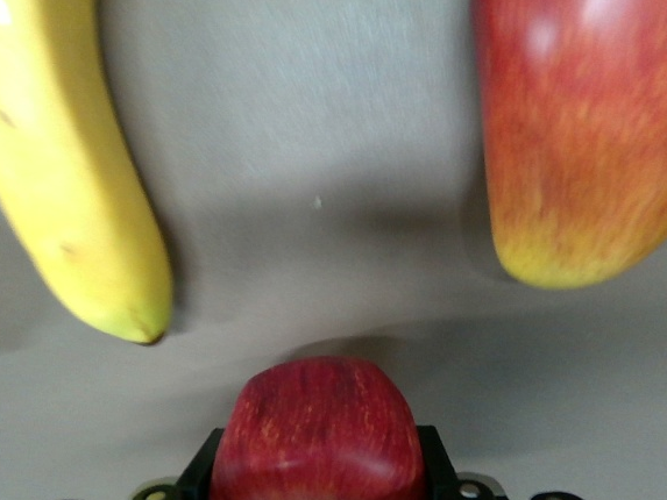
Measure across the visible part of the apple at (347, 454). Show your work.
Real size ~ 5.7 cm
Edge pixels: (217, 454), (420, 454)
Size in the image = 420 - 217 = 203 px
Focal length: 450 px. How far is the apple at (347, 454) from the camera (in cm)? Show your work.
Depth = focal length * real size / size in the image = 450 * 5.7 / 203 = 12.6 cm
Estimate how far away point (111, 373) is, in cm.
19.0
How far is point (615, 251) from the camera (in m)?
0.116
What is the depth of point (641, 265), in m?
0.162
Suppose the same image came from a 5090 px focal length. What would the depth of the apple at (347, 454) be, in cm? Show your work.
Depth = focal length * real size / size in the image = 5090 * 5.7 / 203 = 142.9 cm
